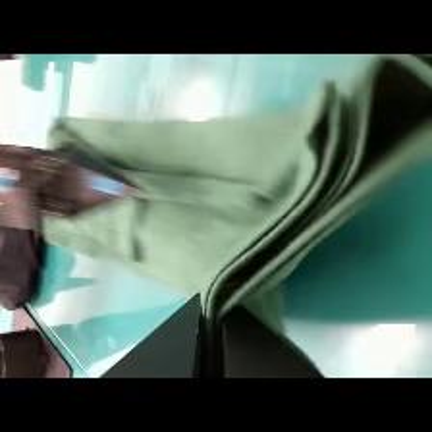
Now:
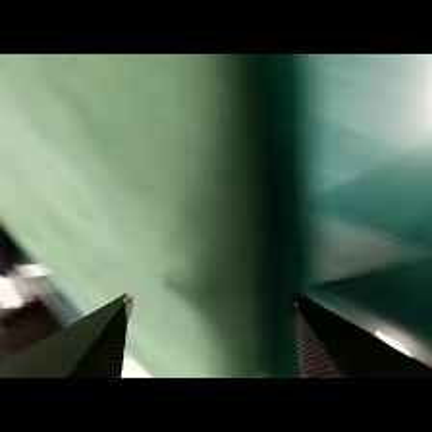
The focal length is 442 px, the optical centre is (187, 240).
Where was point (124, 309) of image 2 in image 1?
on the gripper
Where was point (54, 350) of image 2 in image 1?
on the gripper
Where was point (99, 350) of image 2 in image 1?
on the gripper
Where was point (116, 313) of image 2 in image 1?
on the gripper
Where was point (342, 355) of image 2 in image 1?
on the gripper
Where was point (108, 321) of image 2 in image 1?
on the gripper
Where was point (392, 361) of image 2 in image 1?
on the gripper
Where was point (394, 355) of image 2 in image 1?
on the gripper
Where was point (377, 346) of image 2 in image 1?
on the gripper
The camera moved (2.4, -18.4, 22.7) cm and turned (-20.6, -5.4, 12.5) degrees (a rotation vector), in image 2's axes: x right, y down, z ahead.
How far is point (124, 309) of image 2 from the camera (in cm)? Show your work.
Same point in image 1: it moves with the camera, so can't triangulate
Depth: about 15.6 cm
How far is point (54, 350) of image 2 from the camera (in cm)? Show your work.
Same point in image 1: it moves with the camera, so can't triangulate
Depth: about 11.9 cm
